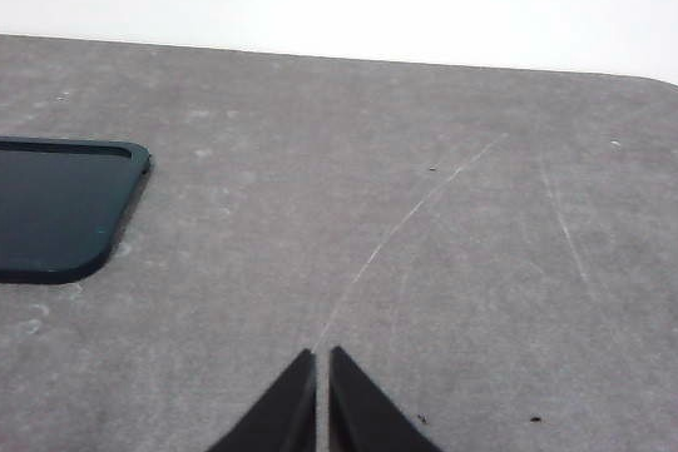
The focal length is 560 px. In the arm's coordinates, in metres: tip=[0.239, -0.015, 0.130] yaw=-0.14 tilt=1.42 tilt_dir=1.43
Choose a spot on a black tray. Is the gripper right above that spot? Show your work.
Black tray: at (10, 203)
Spot straight below the gripper: below the picture
Error right in the picture ≈ -0.196 m
Error up in the picture ≈ 0.232 m
Picture right, in the arm's axes = (cos(yaw), sin(yaw)) = (cos(-0.14), sin(-0.14)) = (0.990, -0.140)
Picture up, in the arm's axes = (-sin(yaw), cos(yaw)) = (0.140, 0.990)
Move = error right × picture right + error up × picture up = -0.196 × (0.990, -0.140) + 0.232 × (0.140, 0.990) = (-0.162, 0.257) m
Target = tip + move = (0.239, -0.015) + (-0.162, 0.257) = (0.077, 0.242) m
Distance to move = √((-0.162)² + 0.257²) = 0.304 m
Lined up (within 0.02 m)? 0.304 ≥ 0.02, so no
